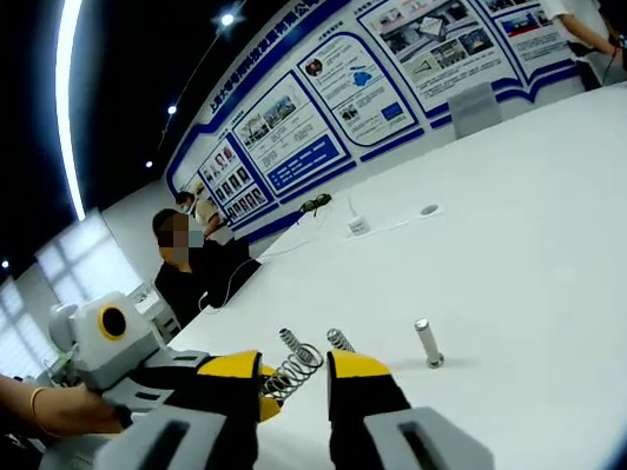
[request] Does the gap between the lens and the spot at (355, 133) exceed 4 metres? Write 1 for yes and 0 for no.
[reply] 0
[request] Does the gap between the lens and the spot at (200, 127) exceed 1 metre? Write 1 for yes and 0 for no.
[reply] 1
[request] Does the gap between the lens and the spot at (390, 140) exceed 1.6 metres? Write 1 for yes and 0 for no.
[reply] 1
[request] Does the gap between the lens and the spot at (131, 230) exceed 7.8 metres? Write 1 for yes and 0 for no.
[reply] 0
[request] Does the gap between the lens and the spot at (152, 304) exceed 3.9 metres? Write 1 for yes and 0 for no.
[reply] 0
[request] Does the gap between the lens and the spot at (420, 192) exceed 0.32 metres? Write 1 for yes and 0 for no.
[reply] 1
